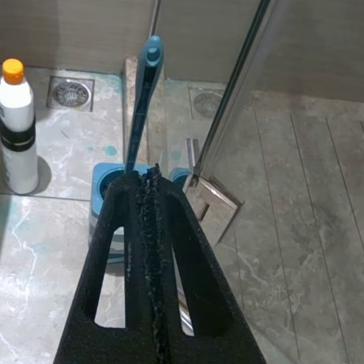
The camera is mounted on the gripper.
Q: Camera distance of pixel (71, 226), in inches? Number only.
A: 33.6
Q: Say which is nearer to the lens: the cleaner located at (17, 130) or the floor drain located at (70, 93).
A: cleaner
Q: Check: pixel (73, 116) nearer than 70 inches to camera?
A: yes
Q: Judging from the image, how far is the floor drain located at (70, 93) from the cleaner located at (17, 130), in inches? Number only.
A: 13.5
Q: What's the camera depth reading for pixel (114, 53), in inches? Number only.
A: 42.3
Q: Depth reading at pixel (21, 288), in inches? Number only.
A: 29.8
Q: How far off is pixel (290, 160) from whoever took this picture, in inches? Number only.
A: 18.5
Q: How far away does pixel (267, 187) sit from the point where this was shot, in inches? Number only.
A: 19.8
